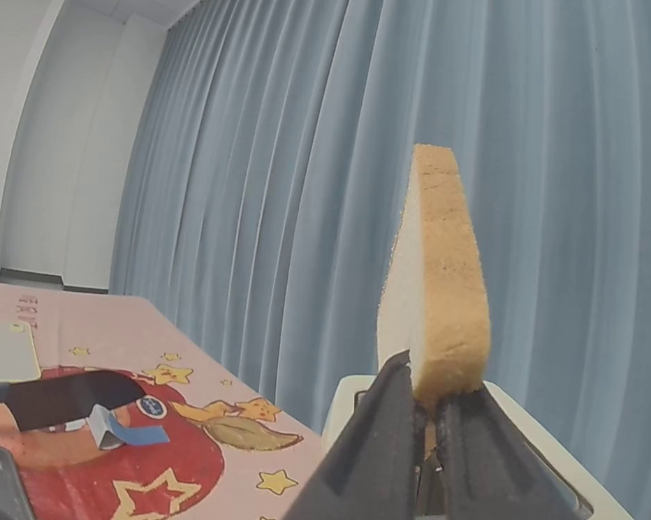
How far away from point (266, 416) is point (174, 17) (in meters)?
3.911

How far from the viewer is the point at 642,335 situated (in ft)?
1.700

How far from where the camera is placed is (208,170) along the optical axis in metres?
1.940

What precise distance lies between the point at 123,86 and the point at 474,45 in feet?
11.756

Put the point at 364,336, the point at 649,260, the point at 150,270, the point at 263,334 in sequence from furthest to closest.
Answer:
the point at 150,270 → the point at 263,334 → the point at 364,336 → the point at 649,260

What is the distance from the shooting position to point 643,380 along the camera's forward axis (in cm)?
51.5

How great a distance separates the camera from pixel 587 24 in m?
0.581

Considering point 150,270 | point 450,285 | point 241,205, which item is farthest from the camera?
point 150,270

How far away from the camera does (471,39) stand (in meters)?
0.811

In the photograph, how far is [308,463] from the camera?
421mm

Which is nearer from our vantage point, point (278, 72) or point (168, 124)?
point (278, 72)

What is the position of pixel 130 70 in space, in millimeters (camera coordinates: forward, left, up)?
(3219, 2038, 1711)

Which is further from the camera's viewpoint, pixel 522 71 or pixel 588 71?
pixel 522 71

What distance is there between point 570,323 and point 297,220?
0.878 meters

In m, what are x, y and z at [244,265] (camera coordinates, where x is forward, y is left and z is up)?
(1.553, 0.332, -0.028)

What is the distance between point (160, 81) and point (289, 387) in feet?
10.140

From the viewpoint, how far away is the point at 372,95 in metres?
1.050

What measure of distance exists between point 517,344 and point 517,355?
0.025 meters

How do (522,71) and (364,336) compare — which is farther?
(364,336)

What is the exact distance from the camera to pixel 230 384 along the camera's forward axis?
2.006ft

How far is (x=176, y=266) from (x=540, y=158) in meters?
2.018

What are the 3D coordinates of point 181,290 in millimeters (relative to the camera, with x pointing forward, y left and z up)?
(2070, 799, -182)

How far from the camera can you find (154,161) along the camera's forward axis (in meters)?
2.766
